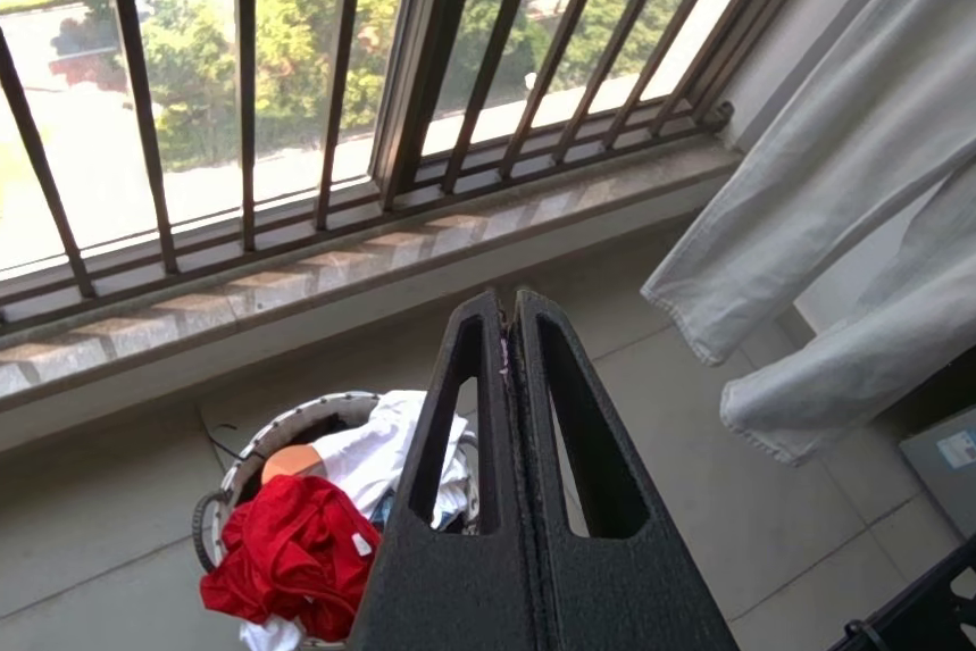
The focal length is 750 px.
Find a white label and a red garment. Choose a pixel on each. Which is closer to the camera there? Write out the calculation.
White label: at (962, 448), depth ≈ 159.9 cm
Red garment: at (290, 573), depth ≈ 93.5 cm
Depths: 93.5 < 159.9
Closer to the camera: red garment
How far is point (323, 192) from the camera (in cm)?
128.3
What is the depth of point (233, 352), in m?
1.34
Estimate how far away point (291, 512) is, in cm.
99.3
